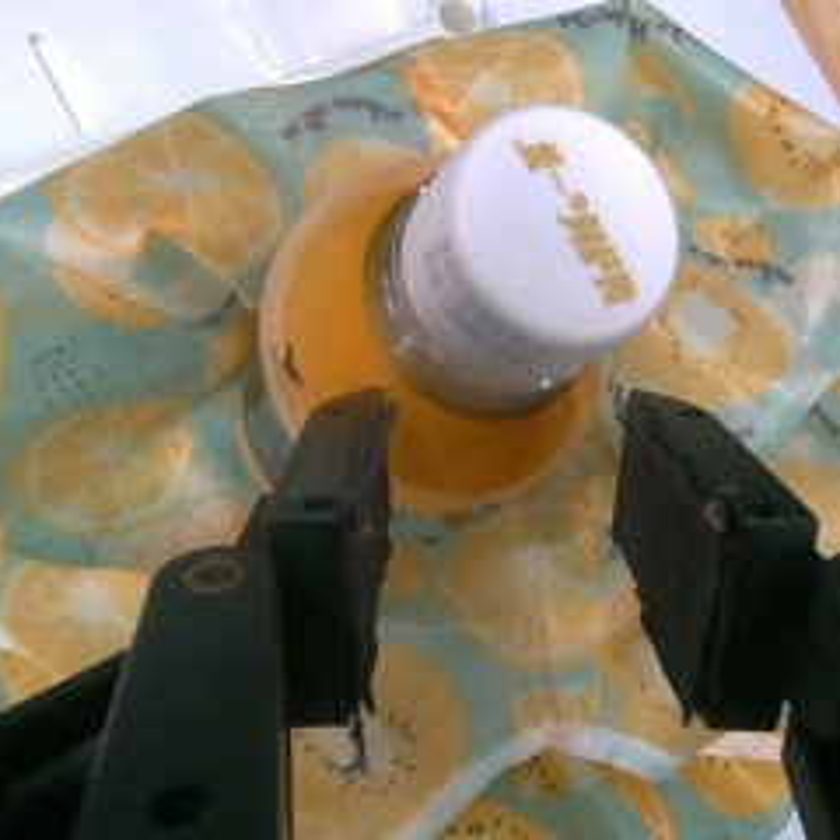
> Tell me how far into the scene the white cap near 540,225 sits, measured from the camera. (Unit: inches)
roughly 2.9 inches
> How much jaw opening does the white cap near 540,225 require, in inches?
roughly 1.1 inches
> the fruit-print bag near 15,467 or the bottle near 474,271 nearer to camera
the bottle
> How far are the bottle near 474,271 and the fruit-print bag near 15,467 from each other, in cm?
roughly 16.2 centimetres
